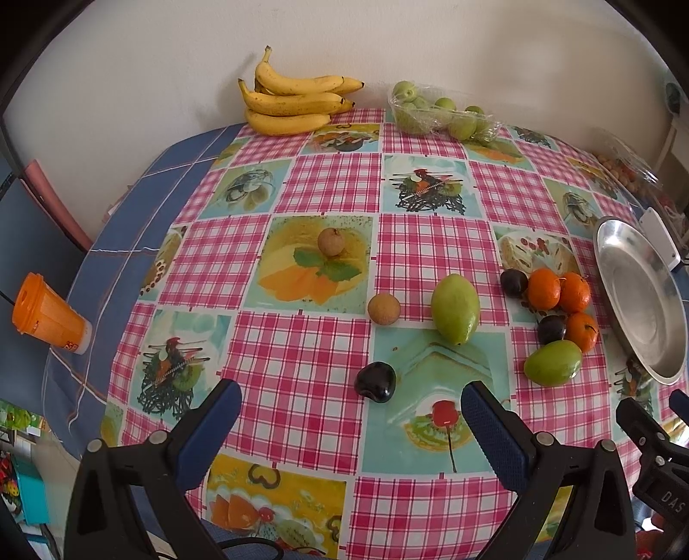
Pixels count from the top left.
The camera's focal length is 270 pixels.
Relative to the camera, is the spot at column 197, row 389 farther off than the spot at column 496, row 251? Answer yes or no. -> no
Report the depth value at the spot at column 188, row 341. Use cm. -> 21.8 cm
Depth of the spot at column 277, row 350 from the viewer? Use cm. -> 20.7 cm
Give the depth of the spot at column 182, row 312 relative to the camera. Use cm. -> 23.4 cm
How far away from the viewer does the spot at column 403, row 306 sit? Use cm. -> 21.5 cm
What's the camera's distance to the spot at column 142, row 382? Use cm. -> 20.0 cm
